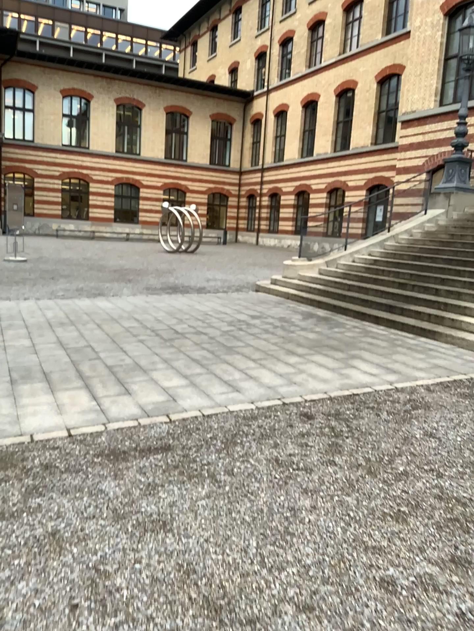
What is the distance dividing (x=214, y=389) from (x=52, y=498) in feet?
6.59

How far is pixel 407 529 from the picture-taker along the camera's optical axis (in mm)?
2629

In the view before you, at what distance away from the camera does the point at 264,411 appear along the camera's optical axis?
4.25 metres

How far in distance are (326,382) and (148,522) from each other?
2.70m

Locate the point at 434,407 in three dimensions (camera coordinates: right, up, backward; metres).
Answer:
(1.66, -0.82, -4.43)

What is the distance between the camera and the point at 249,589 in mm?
2164

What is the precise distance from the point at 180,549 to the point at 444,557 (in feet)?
3.97

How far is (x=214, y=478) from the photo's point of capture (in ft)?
10.2

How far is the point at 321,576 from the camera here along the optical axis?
226 centimetres

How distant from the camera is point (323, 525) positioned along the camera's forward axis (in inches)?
104

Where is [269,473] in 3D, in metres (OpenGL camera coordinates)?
(0.20, -1.00, -3.19)

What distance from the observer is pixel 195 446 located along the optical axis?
11.7 feet

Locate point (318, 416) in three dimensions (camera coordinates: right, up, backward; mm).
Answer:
(652, -855, -4180)

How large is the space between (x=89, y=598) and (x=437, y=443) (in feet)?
8.36

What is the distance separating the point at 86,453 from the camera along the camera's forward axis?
11.2 feet

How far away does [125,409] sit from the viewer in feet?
13.6
